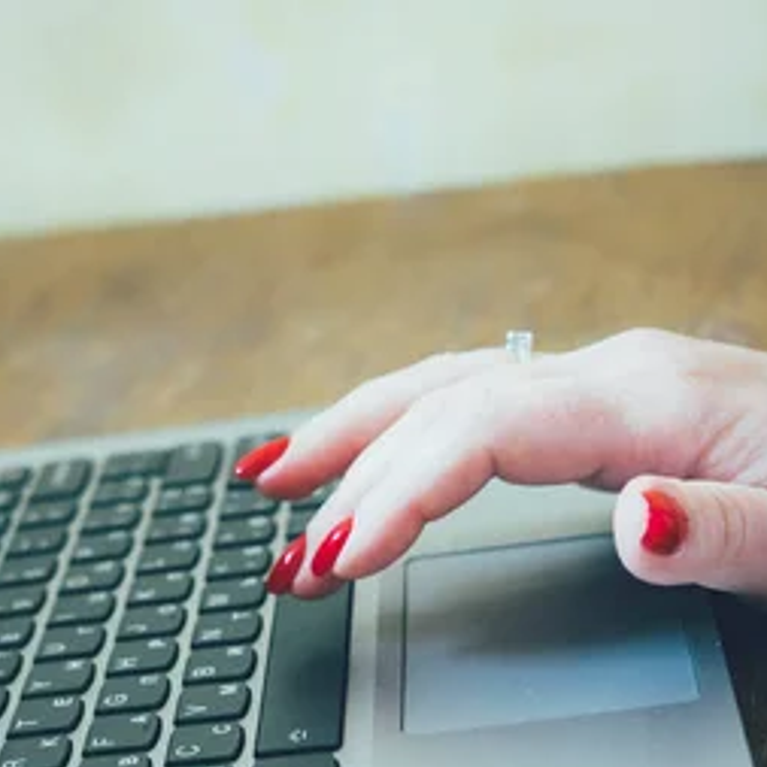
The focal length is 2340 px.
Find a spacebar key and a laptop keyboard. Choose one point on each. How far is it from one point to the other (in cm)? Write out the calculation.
Spacebar key: pixel (307, 677), depth ≈ 63.1 cm
Laptop keyboard: pixel (86, 762), depth ≈ 61.7 cm
Gap across the image ≈ 6.2 cm
Depth gap = 63.1 - 61.7 = 1.4 cm
Total distance = √(gap across the image² + depth gap²) = √(6.2² + 1.4²) = 6.4 cm
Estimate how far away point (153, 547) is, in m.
0.717
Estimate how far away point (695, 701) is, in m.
0.586
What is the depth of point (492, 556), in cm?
66.4
